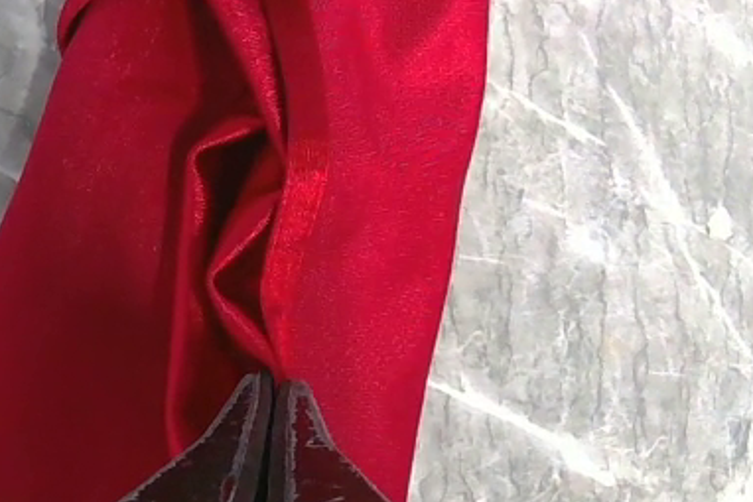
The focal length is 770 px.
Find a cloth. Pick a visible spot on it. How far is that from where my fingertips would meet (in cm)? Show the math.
Where the fingertips would meet: pixel (280, 399), depth ≈ 14.9 cm
Cloth: pixel (237, 199), depth ≈ 15.4 cm
Ahead = object depth - fingertip depth = 15.4 - 14.9 = 0.5 cm
Right of the fingertips ≈ -0.9 cm
Down from the fingertips ≈ -3.9 cm
Total distance = √(ahead² + right² + down²) = √(0.5² + (-0.9)² + (-3.9)²) = 4.0 cm
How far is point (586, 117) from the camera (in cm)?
20.3
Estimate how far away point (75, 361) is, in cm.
15.2
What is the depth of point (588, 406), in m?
0.211
